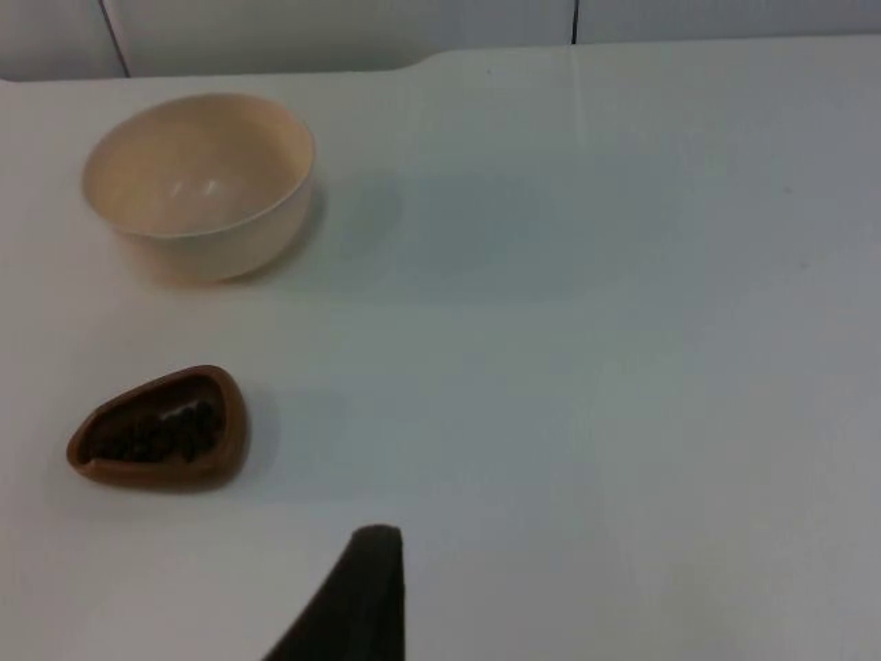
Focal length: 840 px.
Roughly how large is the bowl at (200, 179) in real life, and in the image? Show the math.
Physical span: about 14.1 cm
Edge pixels: (83, 187), (311, 187)
Apparent span = 311 - 83 = 228 px
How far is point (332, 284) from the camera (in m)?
0.56
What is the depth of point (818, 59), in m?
0.70
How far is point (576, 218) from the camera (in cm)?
58.6
